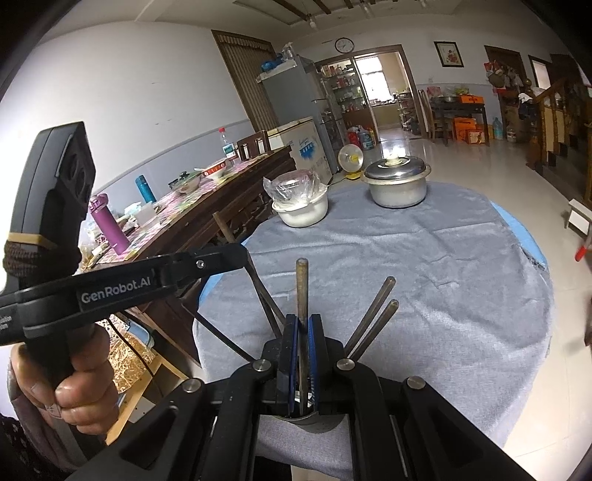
Could you estimate how far the upright chopstick at pixel [302, 288] is from the camera? Roughly is fine.
About 13 cm from the camera.
Could you estimate how far the surface at [446, 254] is from the camera? Roughly is fine.
About 40 cm from the camera.
Could you estimate how far the surface at [470, 148] is from the camera? Roughly is fine.
About 249 cm from the camera.
Could you estimate how far the surface at [121, 363] is from the camera? Roughly is fine.
About 76 cm from the camera.
Could you estimate how far the surface at [380, 217] is from the camera? Roughly is fine.
About 60 cm from the camera.
Could you estimate how far the surface at [417, 98] is from the camera? Roughly is fine.
About 311 cm from the camera.
Checking: how far is the surface at [443, 364] from my camera right now? Roughly is fine.
Approximately 25 cm.
